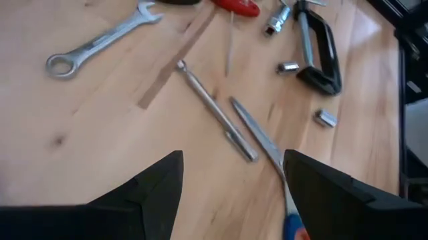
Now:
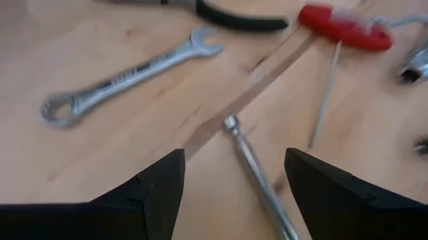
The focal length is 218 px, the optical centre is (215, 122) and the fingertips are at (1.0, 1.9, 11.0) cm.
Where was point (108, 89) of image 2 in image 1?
[91, 48]
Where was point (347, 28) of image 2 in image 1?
[236, 1]
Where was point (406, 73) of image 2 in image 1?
[268, 29]
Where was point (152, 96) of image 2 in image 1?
[124, 52]
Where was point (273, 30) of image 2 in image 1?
[191, 3]
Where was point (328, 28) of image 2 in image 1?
[223, 1]
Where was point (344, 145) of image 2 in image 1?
[243, 72]
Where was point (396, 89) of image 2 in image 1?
[264, 39]
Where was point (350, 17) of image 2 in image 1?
out of view
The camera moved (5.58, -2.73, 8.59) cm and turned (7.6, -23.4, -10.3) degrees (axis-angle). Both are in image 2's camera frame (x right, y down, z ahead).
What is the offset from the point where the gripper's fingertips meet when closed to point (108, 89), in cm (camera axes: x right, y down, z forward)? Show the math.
Same point in image 1: (91, 48)
Lens distortion: small
With the camera's turn undone = (91, 48) rotated by (-7.6, 23.4, 10.3) degrees = (203, 75)
Shift in x = 203 - 108 = 95 px
Pixels from centre = 203 - 215 = -12 px
Depth = (focal length * move right - pixels from centre * move ahead) / shift = (218 * 5.58 - (-12) * 8.59) / 95 = (1216.44 - (-103.08)) / 95 = 1319.52 / 95 = 13.9 cm
Right of the camera = (x - centre x) * depth / focal length = (108 - 215) * 13.9 / 218 = -6.8 cm
Down from the camera = (y - centre y) * depth / focal length = (89 - 122) * 13.9 / 218 = -2.1 cm
From the fingertips = (right, down, depth) - fingertips = (-6.8, -2.1, 13.9) - (1.0, 1.9, 11.0) = (-7.8, -4.0, 2.9) cm
Would closing now pinch that exact spot? no
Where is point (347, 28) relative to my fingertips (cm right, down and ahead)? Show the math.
Same point in image 1: (236, 1)
Lens distortion: small
With the camera's turn undone = (236, 1) rotated by (-7.6, 23.4, 10.3) degrees = (352, 36)
Shift in y = 36 - 28 = 8 px, too small to triangulate
Depth by eye ≈ 17.3 cm
Right of the camera ≈ 10.6 cm
Down from the camera ≈ -7.6 cm
From the fingertips = (right, down, depth) - fingertips = (10.6, -7.6, 17.3) - (1.0, 1.9, 11.0) = (9.6, -9.5, 6.3) cm
Would closing now pinch that exact spot? no
